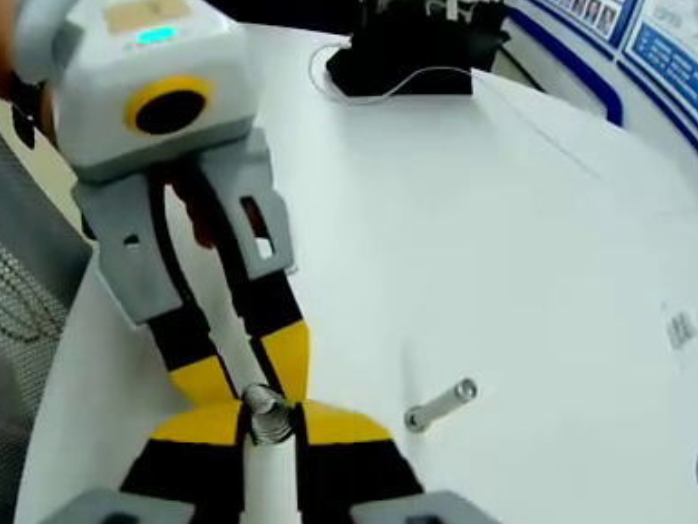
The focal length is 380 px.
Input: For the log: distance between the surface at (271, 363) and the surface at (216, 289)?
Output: about 10.2cm
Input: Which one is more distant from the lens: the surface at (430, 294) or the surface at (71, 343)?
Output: the surface at (430, 294)
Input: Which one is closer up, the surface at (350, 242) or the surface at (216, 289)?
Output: the surface at (216, 289)
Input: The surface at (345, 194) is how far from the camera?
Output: about 31.7cm
